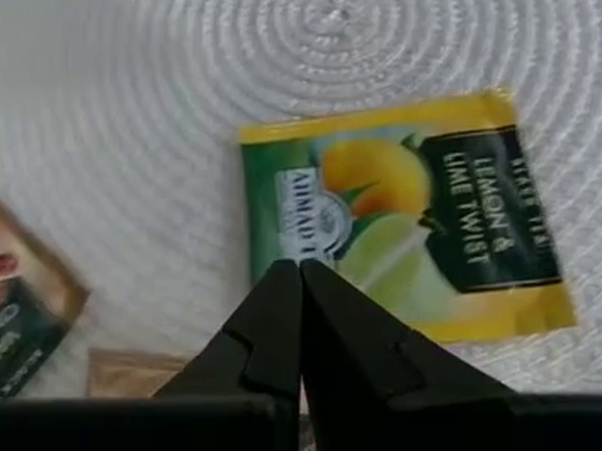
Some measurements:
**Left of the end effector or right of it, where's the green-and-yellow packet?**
Confirmed: right.

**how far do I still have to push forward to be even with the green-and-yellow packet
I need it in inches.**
About 1.4 in along the axis.

